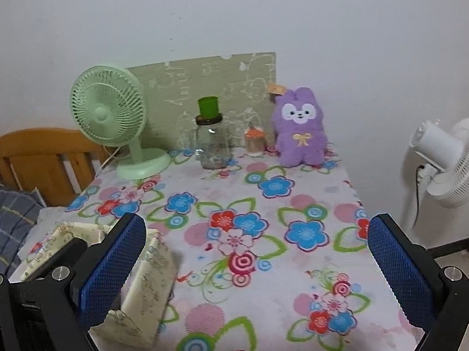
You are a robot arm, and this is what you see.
**Which horizontal direction in the image must a gripper holding the purple plush bunny go to deliver it to the white fan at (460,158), left or right?
A. left
B. right**
B. right

**In a left-right flipped copy of this picture, which side would the purple plush bunny be on relative to the white fan, left or right?
A. left
B. right**
B. right

**With x growing to the right, is centre_x minus the beige cloth at (133,325)'s x less than zero?
A. yes
B. no**
B. no

